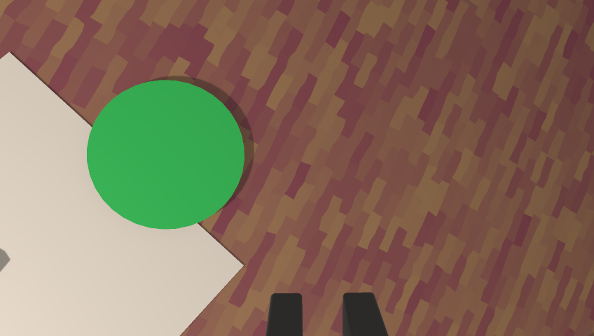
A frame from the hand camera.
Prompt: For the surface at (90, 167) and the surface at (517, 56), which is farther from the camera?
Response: the surface at (517, 56)

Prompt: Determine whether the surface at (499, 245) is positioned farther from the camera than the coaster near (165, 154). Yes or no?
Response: yes

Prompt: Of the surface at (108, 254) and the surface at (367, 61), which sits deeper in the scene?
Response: the surface at (367, 61)

